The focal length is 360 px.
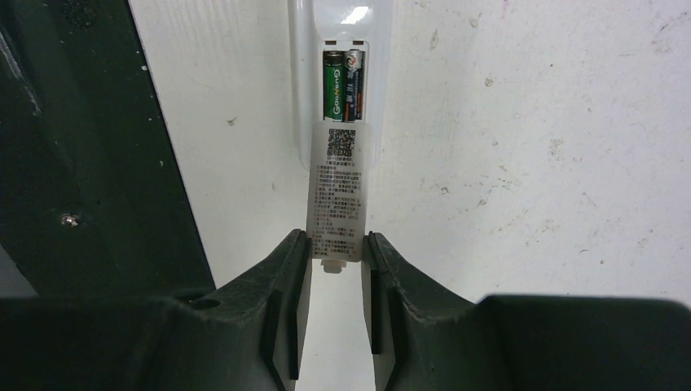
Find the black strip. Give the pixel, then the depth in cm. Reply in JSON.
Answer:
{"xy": [81, 163], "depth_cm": 21.2}

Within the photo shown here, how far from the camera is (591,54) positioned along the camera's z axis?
21.1cm

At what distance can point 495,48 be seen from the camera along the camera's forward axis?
0.665 feet

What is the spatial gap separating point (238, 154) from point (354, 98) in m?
0.083

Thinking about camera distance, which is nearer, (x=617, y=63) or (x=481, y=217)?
(x=617, y=63)

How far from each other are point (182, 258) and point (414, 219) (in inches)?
6.87

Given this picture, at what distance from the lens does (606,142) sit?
9.70 inches

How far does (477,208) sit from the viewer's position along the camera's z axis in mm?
266

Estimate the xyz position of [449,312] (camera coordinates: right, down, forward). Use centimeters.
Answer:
(2.0, 2.3, 6.8)

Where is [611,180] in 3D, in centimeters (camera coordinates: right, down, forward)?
(20.4, -1.1, 26.6)

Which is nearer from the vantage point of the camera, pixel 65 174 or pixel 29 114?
pixel 29 114

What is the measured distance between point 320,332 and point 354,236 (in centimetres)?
21.7

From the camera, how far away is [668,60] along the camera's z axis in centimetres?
21.9

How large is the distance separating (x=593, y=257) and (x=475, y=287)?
0.108 m

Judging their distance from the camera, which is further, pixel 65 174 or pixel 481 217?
pixel 481 217

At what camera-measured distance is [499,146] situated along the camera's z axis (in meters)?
0.239

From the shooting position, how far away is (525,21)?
0.196 metres

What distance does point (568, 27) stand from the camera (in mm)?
201

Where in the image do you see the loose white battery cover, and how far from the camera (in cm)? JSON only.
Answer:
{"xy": [341, 191], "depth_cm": 14.0}
